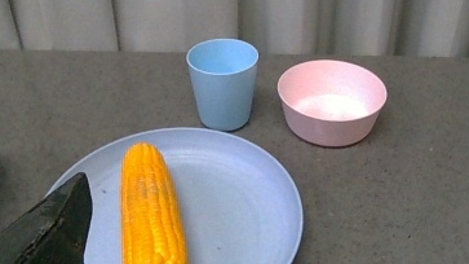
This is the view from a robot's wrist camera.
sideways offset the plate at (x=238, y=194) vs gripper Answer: Around 0.7 inches to the left.
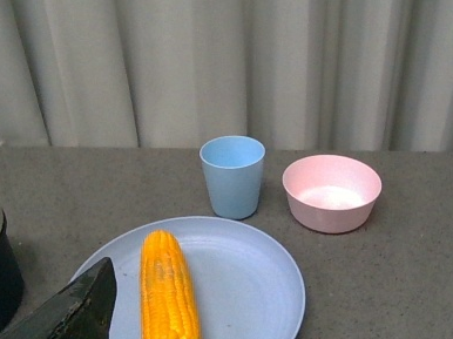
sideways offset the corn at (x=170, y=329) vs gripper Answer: Around 3.1 inches to the left.
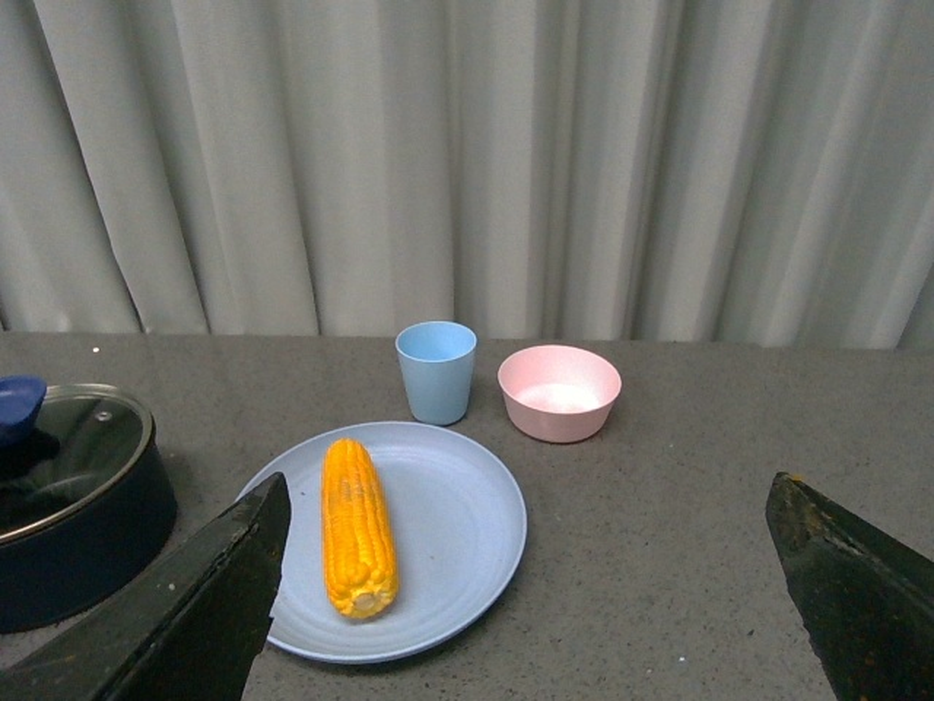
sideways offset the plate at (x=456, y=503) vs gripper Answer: Around 0.7 inches to the left.
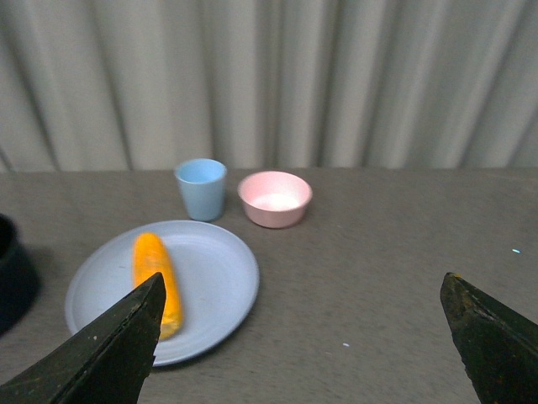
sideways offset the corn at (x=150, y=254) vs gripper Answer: Around 6.2 inches to the left.
